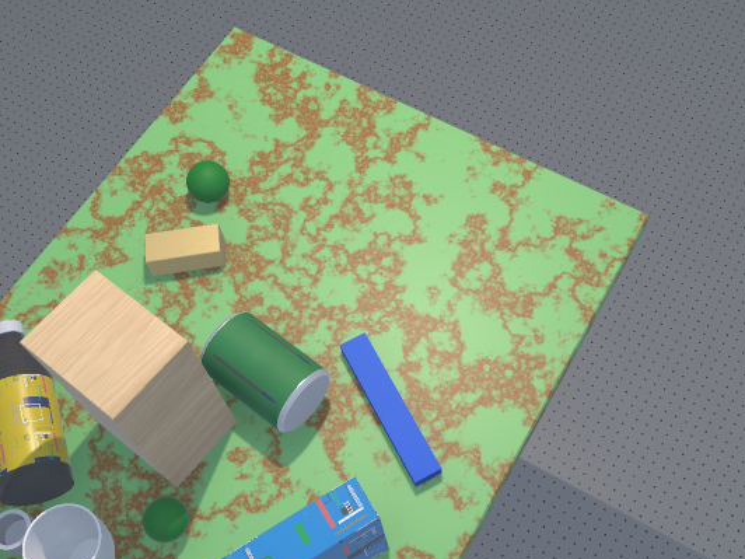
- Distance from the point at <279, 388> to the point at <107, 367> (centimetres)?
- 17.6 cm
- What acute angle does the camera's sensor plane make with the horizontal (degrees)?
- 28 degrees
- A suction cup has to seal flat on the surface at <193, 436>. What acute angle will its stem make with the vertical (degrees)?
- 90 degrees
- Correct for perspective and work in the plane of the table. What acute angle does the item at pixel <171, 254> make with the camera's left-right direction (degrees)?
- 7 degrees
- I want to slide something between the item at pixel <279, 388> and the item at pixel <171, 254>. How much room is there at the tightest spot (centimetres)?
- 8.8 cm
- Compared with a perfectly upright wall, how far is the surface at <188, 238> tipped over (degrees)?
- 90 degrees
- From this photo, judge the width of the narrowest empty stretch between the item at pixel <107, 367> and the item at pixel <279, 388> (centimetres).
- 1.3 cm
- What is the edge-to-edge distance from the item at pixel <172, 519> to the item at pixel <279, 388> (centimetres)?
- 10.7 cm
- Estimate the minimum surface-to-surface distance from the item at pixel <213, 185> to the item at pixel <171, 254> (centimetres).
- 3.8 cm
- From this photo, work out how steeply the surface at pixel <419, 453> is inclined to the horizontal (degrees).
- 0 degrees
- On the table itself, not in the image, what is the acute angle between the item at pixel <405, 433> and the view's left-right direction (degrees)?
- 63 degrees
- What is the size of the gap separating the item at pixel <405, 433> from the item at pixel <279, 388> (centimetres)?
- 2.8 cm
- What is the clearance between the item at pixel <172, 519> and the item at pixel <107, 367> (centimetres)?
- 1.4 cm
